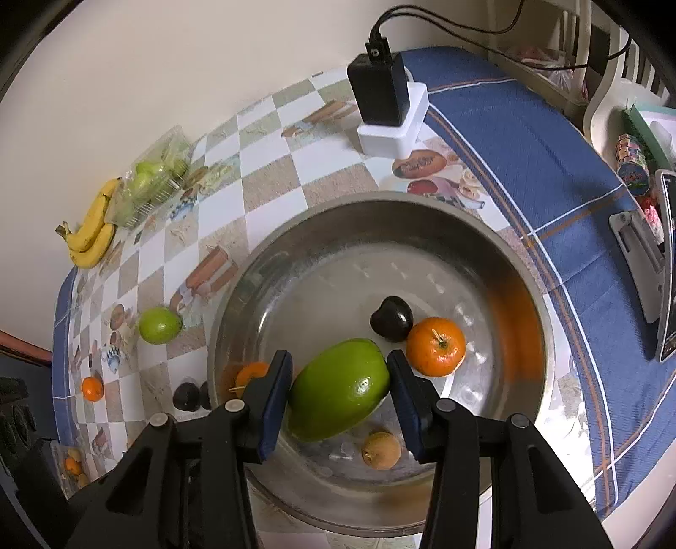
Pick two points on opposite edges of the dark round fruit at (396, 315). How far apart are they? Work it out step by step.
True size ≈ 2.7 cm
Edges: (382, 337), (406, 301)
Size in the image = sqrt((406 - 382)^2 + (337 - 301)^2) = 43 px
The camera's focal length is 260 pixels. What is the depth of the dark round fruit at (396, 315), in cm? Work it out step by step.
Distance from the camera = focal length * true size / size in the image = 260 * 2.7 / 43 = 16.3 cm
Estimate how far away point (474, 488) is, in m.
0.041
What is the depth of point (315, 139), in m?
0.259
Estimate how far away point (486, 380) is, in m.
0.143
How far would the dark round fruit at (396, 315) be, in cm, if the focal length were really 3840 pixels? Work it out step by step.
Distance from the camera = focal length * true size / size in the image = 3840 * 2.7 / 43 = 241.1 cm
